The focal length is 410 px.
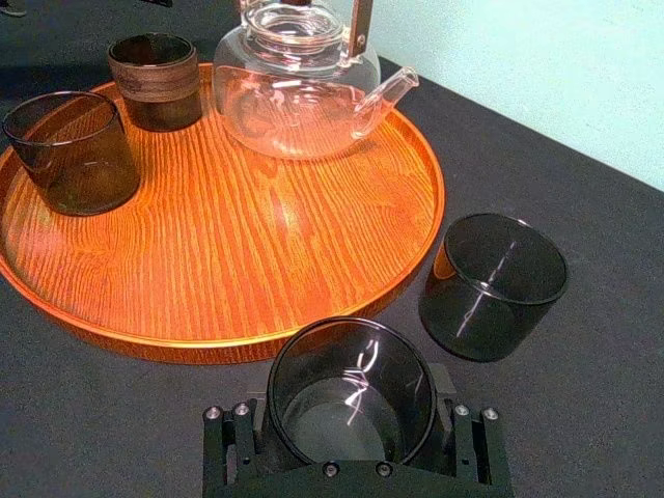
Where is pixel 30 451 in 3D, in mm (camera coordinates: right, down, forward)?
(-139, 90, 185)

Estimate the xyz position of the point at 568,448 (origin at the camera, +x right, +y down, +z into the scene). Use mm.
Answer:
(118, 98, 205)

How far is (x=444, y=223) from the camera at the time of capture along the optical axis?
12.31 inches

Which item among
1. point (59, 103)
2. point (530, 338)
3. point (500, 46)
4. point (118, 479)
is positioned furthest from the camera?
point (500, 46)

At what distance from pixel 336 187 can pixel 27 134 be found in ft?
0.705

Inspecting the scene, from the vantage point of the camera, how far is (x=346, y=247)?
0.284 meters

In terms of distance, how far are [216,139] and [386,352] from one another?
0.862ft

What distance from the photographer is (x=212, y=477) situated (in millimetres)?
132

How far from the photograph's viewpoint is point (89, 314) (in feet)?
0.756

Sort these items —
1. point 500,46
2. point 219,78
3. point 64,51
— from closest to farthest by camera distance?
point 219,78
point 500,46
point 64,51

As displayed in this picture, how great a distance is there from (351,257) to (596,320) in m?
0.163

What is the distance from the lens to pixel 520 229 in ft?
0.782

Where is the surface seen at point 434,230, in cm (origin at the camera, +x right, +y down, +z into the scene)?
(7.0, -1.7, 28.7)

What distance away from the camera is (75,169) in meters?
0.255

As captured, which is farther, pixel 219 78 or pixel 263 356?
pixel 219 78

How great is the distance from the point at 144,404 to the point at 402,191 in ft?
0.762

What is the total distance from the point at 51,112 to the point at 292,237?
0.186 m

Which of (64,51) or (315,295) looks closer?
(315,295)

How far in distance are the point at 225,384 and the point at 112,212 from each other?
0.159 meters

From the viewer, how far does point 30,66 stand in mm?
427

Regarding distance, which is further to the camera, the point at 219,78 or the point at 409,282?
the point at 219,78

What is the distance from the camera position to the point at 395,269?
0.273m

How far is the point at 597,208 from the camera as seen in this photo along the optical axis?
0.341 meters
